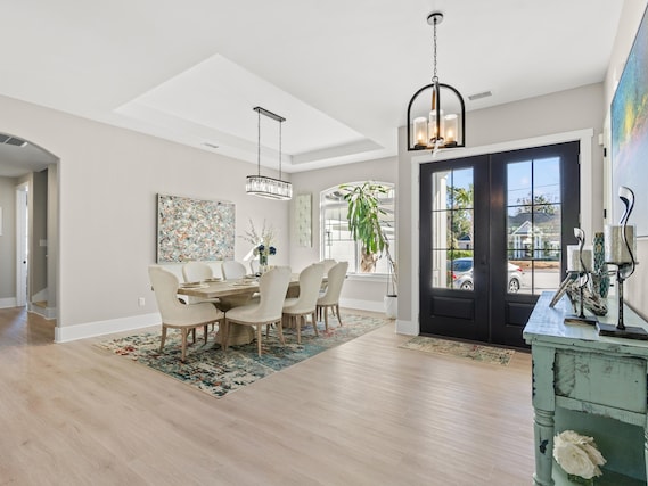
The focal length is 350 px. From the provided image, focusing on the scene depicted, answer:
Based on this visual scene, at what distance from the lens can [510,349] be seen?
399cm

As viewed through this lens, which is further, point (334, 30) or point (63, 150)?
point (63, 150)

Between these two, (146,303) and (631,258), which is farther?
(146,303)

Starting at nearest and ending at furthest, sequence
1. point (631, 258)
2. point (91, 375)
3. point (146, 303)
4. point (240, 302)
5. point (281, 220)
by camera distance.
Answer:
point (631, 258)
point (91, 375)
point (240, 302)
point (146, 303)
point (281, 220)

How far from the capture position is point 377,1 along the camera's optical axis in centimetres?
242

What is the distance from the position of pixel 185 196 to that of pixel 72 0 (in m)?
3.45

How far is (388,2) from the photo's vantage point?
244 cm

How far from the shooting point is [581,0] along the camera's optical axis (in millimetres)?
2397

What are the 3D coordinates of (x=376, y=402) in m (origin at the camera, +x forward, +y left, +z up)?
(2.68, -0.40, -1.22)

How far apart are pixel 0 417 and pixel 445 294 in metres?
4.38

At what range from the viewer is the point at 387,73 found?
341cm

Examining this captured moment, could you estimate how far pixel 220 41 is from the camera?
289 centimetres

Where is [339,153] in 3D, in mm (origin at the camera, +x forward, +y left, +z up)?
(6504, -299, 1675)

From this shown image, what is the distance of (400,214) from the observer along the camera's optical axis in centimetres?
488

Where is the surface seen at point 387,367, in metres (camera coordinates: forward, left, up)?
(3.46, -0.63, -1.23)

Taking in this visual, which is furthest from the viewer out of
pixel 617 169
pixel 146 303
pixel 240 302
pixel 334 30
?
pixel 146 303

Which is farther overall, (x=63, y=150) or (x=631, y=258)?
(x=63, y=150)

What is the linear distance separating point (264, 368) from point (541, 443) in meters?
2.52

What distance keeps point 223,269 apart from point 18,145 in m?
3.38

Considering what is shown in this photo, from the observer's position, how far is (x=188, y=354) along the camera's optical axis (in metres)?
3.84

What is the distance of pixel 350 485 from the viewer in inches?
69.1

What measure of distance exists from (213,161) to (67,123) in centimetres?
218

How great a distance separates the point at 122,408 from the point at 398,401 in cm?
206
